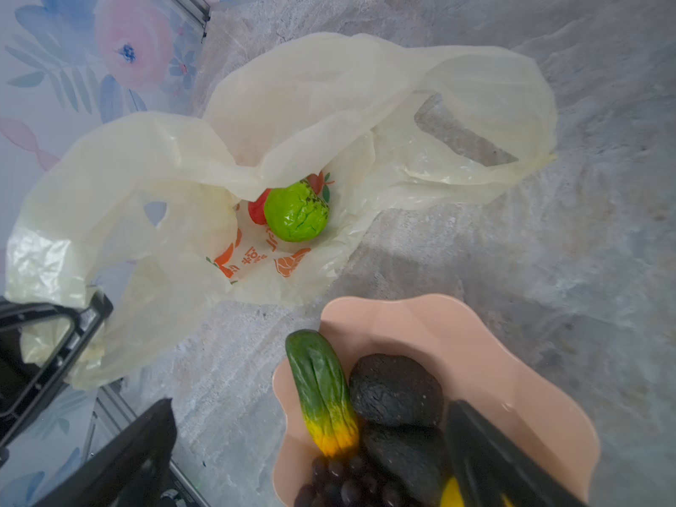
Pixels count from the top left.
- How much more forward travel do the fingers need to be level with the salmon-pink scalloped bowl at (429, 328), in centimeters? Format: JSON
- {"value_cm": 13.2}
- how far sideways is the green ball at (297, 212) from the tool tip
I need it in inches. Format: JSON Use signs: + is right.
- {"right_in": -0.9}
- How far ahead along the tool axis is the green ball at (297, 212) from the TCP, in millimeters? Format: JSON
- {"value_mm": 228}
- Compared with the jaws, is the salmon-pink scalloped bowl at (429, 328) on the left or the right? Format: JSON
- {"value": "right"}
